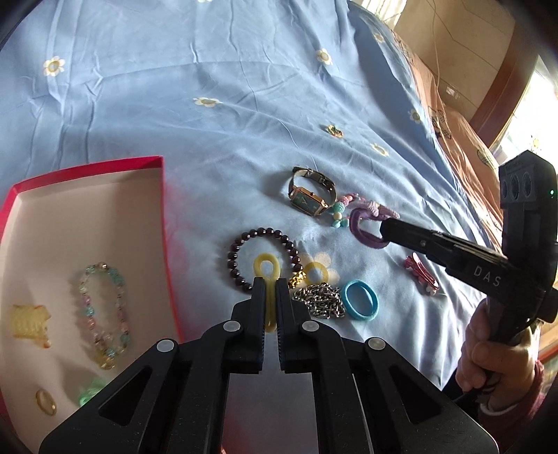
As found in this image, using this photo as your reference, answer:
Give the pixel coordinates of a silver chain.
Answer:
(318, 304)

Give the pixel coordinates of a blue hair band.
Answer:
[359, 305]

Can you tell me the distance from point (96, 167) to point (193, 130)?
12.8 centimetres

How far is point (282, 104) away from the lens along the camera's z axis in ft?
1.148

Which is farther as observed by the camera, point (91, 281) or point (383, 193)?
point (383, 193)

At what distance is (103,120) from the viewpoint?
221 mm

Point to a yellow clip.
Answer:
(30,323)

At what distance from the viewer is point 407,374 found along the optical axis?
0.048 meters

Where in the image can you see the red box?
(163,195)

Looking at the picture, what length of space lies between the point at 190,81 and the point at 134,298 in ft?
1.200

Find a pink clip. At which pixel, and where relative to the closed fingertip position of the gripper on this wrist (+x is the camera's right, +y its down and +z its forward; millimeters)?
(420, 274), offset (178, 18, 72)

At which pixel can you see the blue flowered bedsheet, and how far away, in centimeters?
(209, 70), 31.2 centimeters

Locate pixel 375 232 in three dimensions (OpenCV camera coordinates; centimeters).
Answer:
(8.8, 0.2, 16.2)

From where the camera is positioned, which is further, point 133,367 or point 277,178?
point 277,178

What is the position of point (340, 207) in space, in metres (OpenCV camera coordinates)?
(0.079, -0.024, 0.229)

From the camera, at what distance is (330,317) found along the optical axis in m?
0.164

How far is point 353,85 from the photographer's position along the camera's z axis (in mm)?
448

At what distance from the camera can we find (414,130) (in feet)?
1.535

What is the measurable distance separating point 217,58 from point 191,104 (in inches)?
5.53

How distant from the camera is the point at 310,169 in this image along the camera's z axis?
0.249m

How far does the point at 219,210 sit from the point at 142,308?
113mm

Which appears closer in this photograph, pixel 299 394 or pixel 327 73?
pixel 299 394

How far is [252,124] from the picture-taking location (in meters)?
0.282
